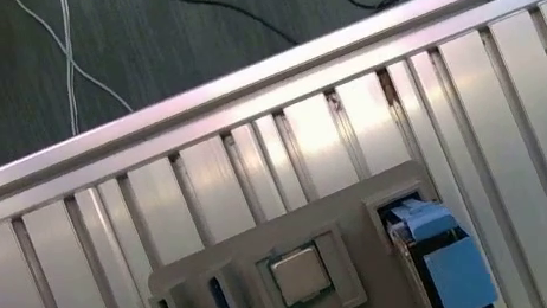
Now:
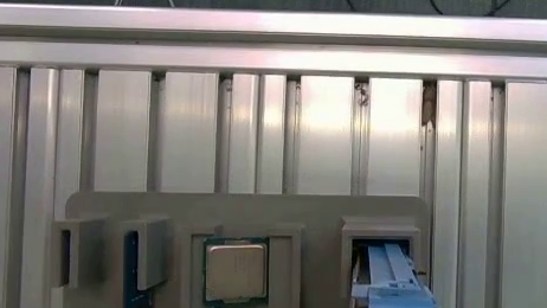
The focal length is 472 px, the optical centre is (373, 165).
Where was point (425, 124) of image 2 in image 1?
[392, 104]
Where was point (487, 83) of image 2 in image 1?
[424, 53]
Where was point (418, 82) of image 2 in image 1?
[372, 74]
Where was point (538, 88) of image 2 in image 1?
[463, 39]
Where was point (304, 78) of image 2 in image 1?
[286, 109]
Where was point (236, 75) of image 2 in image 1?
[232, 130]
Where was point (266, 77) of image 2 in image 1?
[257, 121]
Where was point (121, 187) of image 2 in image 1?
[183, 254]
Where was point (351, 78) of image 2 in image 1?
[320, 94]
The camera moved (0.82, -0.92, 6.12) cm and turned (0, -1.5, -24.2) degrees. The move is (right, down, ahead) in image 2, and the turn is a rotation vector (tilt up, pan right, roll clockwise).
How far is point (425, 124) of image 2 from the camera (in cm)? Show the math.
Match in image 1: (392, 104)
Lens distortion: small
Corrected for the turn = (392, 104) rotated by (0, 1.5, 24.2) degrees = (427, 120)
Parallax in y = 120 - 124 = -4 px, too small to triangulate
Depth ~ 28.0 cm
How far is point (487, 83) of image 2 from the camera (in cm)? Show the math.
Match in image 1: (424, 53)
Lens distortion: small
Corrected for the turn = (424, 53) rotated by (0, 1.5, 24.2) degrees = (478, 86)
Parallax in x = 478 - 487 = -9 px, too small to triangulate
Depth ~ 27.6 cm
